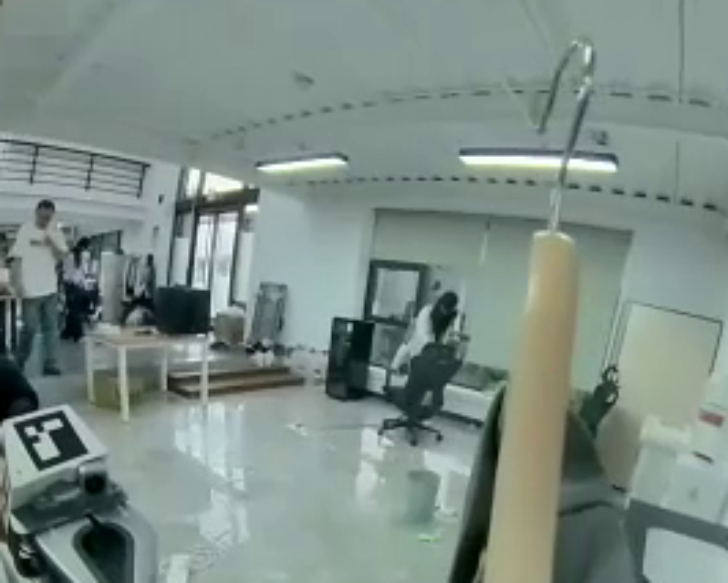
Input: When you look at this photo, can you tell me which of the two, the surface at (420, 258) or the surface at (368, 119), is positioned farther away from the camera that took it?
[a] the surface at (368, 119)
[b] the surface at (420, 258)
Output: b
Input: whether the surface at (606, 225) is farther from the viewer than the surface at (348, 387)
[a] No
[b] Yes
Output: a
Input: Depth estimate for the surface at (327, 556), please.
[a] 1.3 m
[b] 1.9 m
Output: b
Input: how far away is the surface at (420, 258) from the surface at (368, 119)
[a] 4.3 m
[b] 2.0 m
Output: b
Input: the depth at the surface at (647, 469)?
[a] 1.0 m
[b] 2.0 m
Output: b
